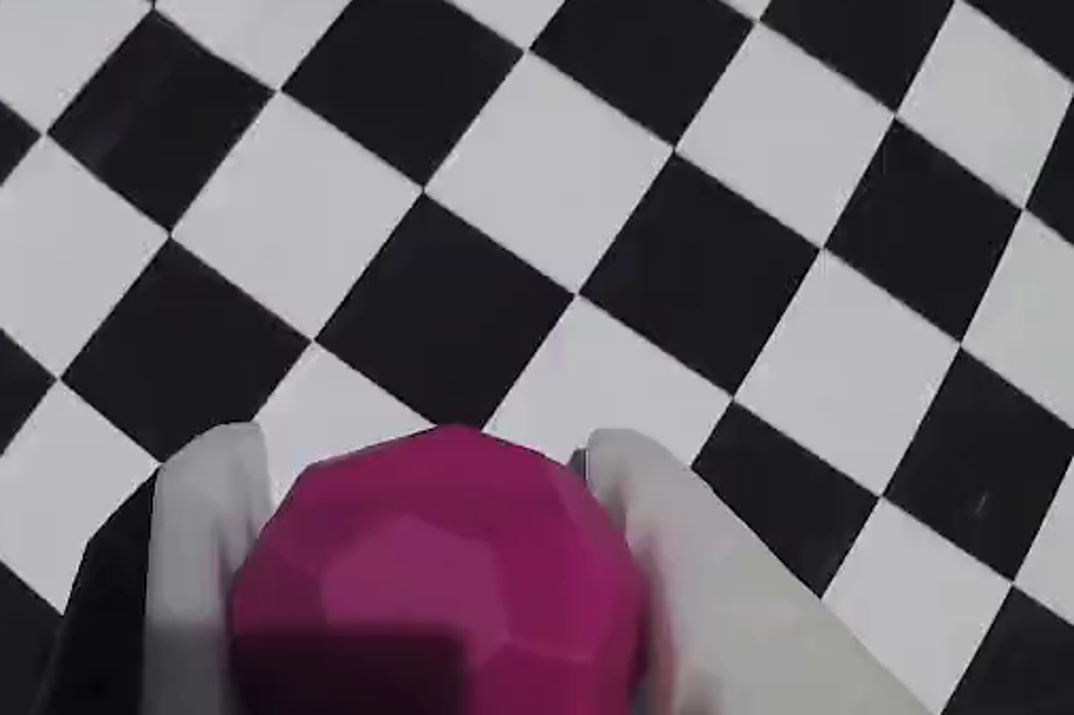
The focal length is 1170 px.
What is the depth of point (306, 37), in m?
0.13
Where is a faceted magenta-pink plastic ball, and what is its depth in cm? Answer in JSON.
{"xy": [440, 593], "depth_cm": 8.1}
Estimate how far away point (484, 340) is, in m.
0.12
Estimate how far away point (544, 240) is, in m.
0.12
